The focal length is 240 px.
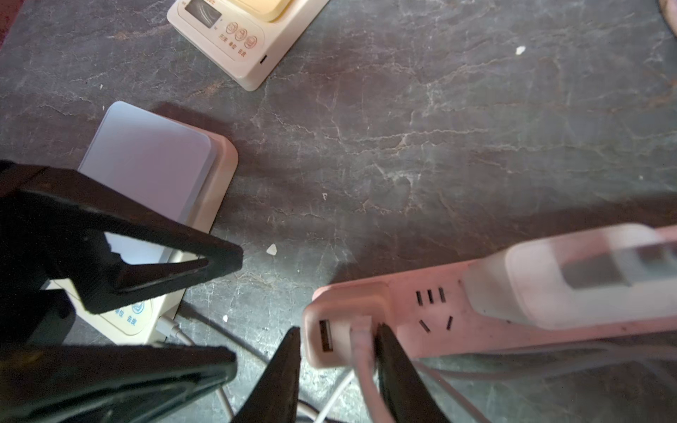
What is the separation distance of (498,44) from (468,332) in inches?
7.83

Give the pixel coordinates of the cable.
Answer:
(170, 326)

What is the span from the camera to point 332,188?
0.193 meters

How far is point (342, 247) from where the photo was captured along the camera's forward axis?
0.596 feet

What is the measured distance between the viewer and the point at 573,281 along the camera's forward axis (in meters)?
0.076

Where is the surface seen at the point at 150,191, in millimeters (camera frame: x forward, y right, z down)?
(188, -146, -12)

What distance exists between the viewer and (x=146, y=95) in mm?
260

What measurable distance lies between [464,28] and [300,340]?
243mm

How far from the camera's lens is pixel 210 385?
0.272ft

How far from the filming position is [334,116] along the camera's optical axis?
0.205 meters

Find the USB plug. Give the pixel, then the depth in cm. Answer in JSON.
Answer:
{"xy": [360, 330], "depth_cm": 8.5}

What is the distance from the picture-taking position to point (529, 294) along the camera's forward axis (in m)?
0.079

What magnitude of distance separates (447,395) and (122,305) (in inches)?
7.65

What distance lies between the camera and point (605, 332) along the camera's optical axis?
120 mm

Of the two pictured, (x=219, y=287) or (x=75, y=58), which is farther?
(x=75, y=58)

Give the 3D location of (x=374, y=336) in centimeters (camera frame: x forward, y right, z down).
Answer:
(9.5, 1.6, 4.8)

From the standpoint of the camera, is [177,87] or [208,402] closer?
[208,402]

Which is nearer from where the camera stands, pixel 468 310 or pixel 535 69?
pixel 468 310

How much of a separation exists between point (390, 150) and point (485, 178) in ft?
0.229
